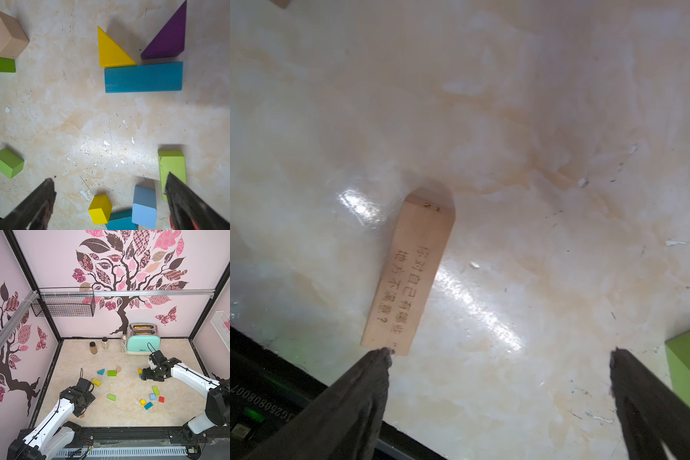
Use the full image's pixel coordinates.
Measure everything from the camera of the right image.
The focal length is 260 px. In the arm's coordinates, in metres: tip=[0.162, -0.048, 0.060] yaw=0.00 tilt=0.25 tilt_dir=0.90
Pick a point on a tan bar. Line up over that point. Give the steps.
Tan bar: at (411, 275)
Going straight down, the gripper lands at: (479, 289)
Offset right in the picture ~ -0.034 m
Offset up in the picture ~ 0.018 m
Picture right, in the arm's axes = (cos(yaw), sin(yaw)) = (cos(0.00), sin(0.00)) = (1.000, 0.000)
Picture up, in the arm's axes = (-sin(yaw), cos(yaw)) = (0.000, 1.000)
Move = offset right * picture right + offset up * picture up = -0.034 * (1.000, 0.000) + 0.018 * (0.000, 1.000) = (-0.034, 0.018) m
Goal = tip + move = (0.162, -0.048) + (-0.034, 0.018) = (0.128, -0.030) m
Length of the move = sqrt((-0.034)**2 + 0.018**2) = 0.038 m
Already lined up (within 0.02 m)? 0.038 >= 0.02, so no
